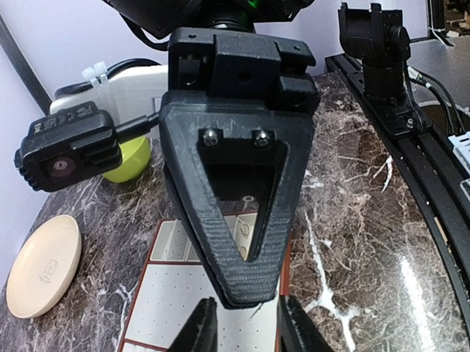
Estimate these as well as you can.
the cream plate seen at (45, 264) from gripper fingertips: 17.3 in.
the green bowl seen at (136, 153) depth estimate: 16.1 in.
the green bowl lateral offset from the jaws: Left by 6.9 in.
